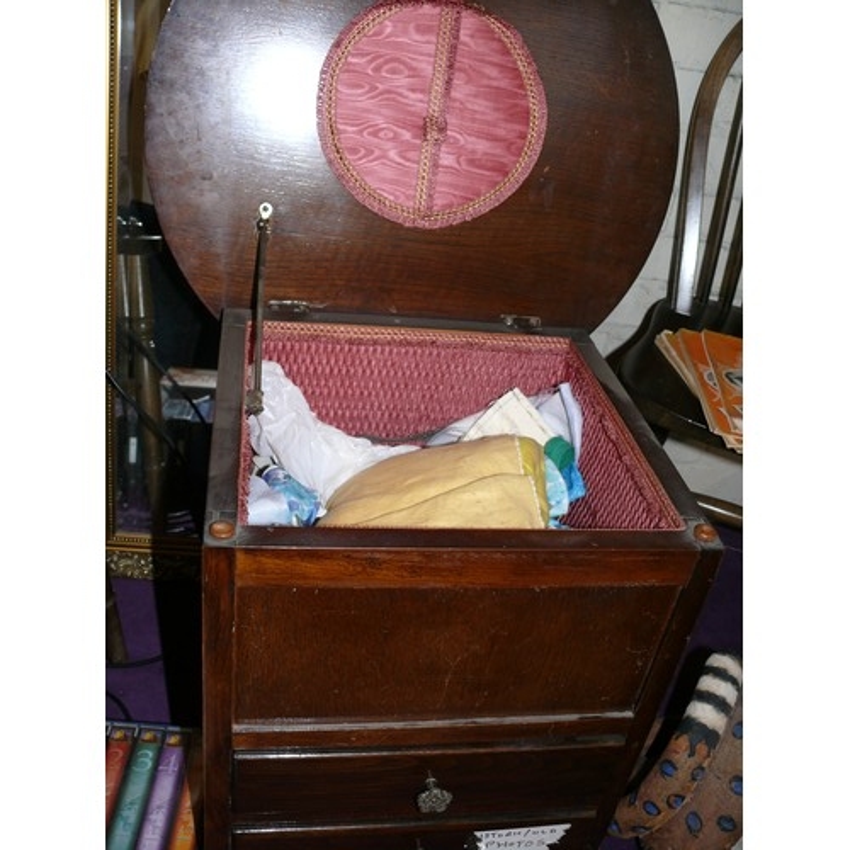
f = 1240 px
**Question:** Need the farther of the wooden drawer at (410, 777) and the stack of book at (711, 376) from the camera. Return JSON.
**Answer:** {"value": "stack of book"}

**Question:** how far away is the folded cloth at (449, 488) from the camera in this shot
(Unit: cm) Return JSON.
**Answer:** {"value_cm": 107}

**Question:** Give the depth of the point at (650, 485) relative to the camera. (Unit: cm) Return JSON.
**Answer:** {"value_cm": 105}

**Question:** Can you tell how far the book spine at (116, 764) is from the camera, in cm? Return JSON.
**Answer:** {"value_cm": 125}

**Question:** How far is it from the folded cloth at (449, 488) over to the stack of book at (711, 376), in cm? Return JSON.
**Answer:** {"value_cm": 43}

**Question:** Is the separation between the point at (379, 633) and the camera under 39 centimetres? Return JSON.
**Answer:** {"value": false}

